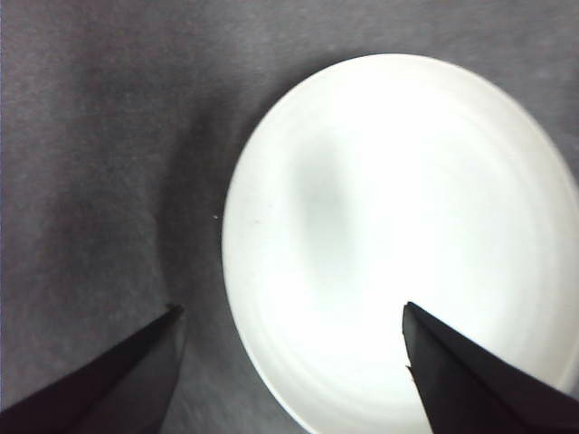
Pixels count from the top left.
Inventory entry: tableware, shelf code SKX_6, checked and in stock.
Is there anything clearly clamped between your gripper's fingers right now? No, I can't see anything clearly clamped between my fingers, though one of them overlaps the edge of the dish in view.
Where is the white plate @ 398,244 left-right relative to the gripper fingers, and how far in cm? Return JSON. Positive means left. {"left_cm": -5.6}
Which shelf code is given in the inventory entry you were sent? The shelf code given is SKX_6.
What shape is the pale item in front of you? It is round, with a smooth curved rim.
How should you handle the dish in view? Grip the rim gently and keep it level.
